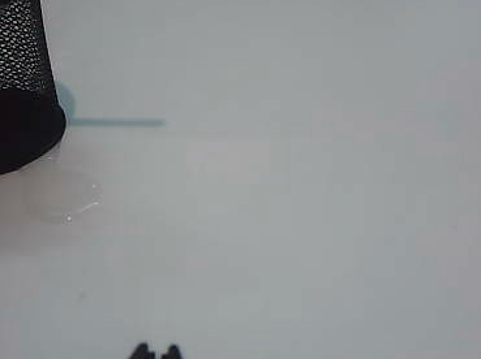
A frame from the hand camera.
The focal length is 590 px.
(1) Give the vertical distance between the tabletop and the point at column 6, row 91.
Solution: About 3.7 cm.
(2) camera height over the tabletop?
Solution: About 20.8 cm.
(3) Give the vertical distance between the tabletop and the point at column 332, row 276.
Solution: About 0.0 cm.
